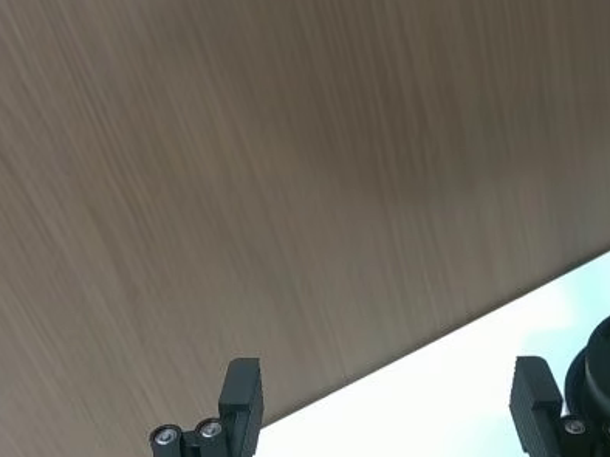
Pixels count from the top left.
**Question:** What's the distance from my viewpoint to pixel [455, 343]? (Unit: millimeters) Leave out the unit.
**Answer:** 437

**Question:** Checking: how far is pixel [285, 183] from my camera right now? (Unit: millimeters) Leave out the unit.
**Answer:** 381

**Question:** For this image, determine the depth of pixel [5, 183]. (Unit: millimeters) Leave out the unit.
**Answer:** 331

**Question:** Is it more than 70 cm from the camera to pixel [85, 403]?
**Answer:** nope

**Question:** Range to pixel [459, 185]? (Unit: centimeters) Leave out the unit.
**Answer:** 42.4

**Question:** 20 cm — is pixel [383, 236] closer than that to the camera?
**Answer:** nope

